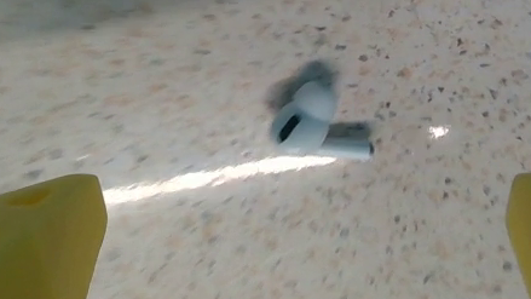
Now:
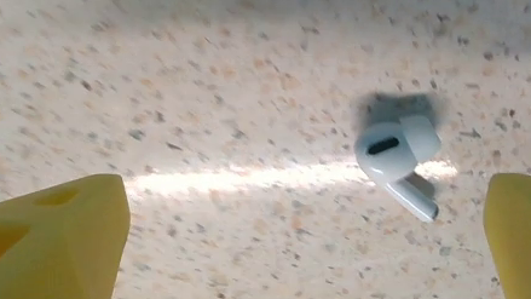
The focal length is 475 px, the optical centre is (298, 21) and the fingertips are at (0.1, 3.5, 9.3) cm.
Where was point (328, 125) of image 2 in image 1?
[228, 137]
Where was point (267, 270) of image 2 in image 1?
[183, 282]
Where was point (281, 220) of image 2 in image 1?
[192, 233]
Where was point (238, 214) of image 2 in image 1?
[149, 236]
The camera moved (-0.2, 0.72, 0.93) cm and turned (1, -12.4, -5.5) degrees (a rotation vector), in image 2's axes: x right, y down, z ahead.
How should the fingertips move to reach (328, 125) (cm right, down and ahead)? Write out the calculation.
Same point in image 1: (228, 137)
Lens distortion: small
With the camera's turn undone = (228, 137) rotated by (-1, 12.4, 5.5) degrees = (320, 142)
Shift in y = 142 - 125 = 17 px
Pixels from centre = 142 - 21 = 121 px
Depth = (focal length * move down - pixels from centre * move ahead) / shift = (475 * 0.72 - 121 * 0.93) / 17 = (342 - 112.53) / 17 = 229.47 / 17 = 13.5 cm
Right of the camera = (x - centre x) * depth / focal length = (328 - 298) * 13.5 / 475 = 0.9 cm
Down from the camera = (y - centre y) * depth / focal length = (125 - 21) * 13.5 / 475 = 3.0 cm
From the fingertips = (right, down, depth) - fingertips = (0.9, 3.0, 13.5) - (0.1, 3.5, 9.3) = (0.8, -0.5, 4.2) cm
If I closed now, would that point be between the fingertips? no
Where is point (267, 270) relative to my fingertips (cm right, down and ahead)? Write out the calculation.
Same point in image 1: (183, 282)
Lens distortion: small
With the camera's turn undone = (183, 282) rotated by (-1, 12.4, 5.5) degrees = (263, 277)
Shift in y = 277 - 270 = 7 px, too small to triangulate
Depth: about 14.8 cm
Right of the camera = (x - centre x) * depth / focal length = (267 - 298) * 14.8 / 475 = -1.0 cm
Down from the camera = (y - centre y) * depth / focal length = (270 - 21) * 14.8 / 475 = 7.8 cm
From the fingertips = (right, down, depth) - fingertips = (-1.0, 7.8, 14.8) - (0.1, 3.5, 9.3) = (-1.1, 4.3, 5.5) cm
If I closed now, would that point be between the fingertips? no
